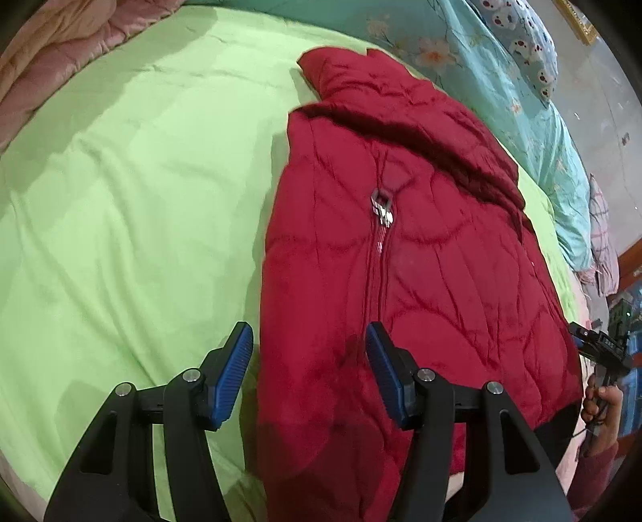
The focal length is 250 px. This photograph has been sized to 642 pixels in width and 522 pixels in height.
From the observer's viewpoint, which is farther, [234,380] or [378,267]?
[378,267]

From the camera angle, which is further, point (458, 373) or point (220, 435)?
point (458, 373)

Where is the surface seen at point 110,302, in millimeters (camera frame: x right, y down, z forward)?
(-111, 23, 106)

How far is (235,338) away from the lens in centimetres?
9.9

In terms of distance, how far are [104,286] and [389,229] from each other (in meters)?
0.197

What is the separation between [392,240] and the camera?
17.5 cm

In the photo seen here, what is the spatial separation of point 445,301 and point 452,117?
256 millimetres

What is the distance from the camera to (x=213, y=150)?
18.0cm

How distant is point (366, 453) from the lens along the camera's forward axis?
95mm

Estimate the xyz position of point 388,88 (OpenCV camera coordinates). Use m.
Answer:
(0.098, -0.213, 0.238)

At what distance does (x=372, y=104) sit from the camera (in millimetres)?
213

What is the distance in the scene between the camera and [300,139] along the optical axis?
179mm

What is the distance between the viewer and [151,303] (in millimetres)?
118

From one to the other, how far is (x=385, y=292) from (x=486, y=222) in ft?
0.740

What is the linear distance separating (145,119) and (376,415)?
0.295 m

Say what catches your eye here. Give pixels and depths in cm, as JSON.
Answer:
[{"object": "dark red quilted puffer jacket", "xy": [405, 257], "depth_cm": 17.2}, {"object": "lime-green bed sheet", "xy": [120, 193], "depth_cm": 13.5}]

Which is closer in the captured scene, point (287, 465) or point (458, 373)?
point (287, 465)

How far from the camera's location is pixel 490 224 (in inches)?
10.47
